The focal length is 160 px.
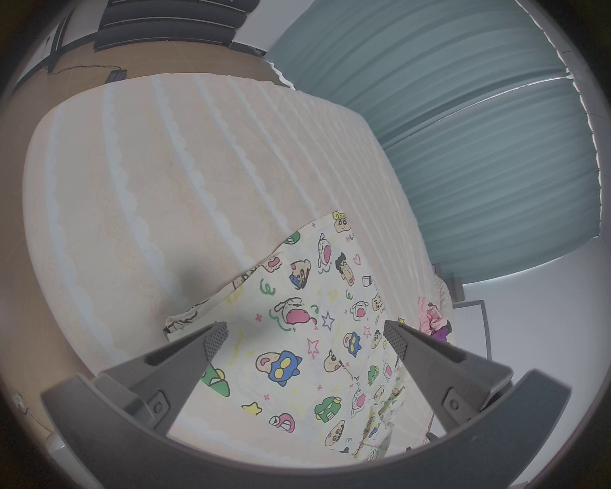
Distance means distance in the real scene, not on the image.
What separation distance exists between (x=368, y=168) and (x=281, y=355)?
26.36 inches

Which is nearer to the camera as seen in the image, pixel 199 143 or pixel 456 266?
pixel 199 143

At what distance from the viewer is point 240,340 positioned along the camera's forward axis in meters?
0.134

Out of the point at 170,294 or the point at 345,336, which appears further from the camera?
the point at 345,336

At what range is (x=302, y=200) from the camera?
27.2 centimetres

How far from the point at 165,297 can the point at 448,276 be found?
2.303m

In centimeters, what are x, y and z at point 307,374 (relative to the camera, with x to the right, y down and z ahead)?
(0.4, 16.2, 17.3)

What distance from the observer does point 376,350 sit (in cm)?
31.2

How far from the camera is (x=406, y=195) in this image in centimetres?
136.2

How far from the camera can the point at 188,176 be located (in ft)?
0.501

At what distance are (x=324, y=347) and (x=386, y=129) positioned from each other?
5.324ft

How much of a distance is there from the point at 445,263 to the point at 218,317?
2164 millimetres

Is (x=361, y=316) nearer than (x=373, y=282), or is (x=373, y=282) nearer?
(x=361, y=316)

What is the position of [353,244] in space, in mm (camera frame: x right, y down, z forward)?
(100, -1, 331)

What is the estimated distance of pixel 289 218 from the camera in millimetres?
241

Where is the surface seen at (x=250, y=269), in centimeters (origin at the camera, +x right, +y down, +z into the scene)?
(-6.1, 2.8, 17.9)

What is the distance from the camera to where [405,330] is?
0.068m

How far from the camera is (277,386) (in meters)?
0.147

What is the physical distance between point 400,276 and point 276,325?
1.671 feet

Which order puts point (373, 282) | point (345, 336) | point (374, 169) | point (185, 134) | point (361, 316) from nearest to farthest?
point (185, 134) < point (345, 336) < point (361, 316) < point (373, 282) < point (374, 169)

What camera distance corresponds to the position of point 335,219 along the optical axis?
1.018 feet

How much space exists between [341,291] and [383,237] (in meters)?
0.305

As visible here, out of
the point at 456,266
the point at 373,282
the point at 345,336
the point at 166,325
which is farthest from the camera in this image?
the point at 456,266
